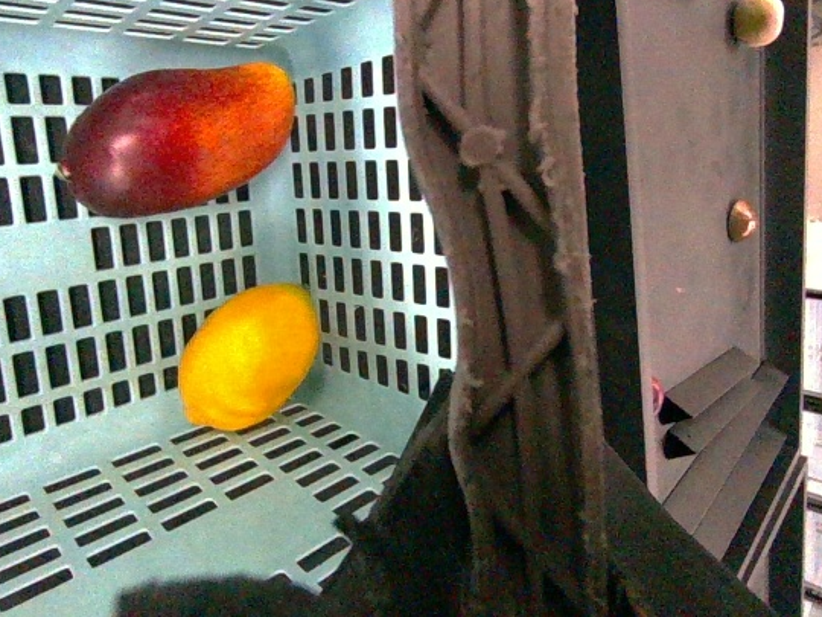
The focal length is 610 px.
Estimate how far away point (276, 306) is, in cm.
34.0
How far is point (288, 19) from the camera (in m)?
0.30
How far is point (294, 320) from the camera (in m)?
0.35
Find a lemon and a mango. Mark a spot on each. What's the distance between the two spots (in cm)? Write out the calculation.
Lemon: at (251, 357), depth ≈ 32.0 cm
Mango: at (175, 137), depth ≈ 27.0 cm
Difference in the image plane ≈ 10.7 cm
Depth difference = 32.0 - 27.0 = 5.0 cm
Straight-line distance = √(difference in the image plane² + depth difference²) = √(10.7² + 5.0²) = 11.8 cm
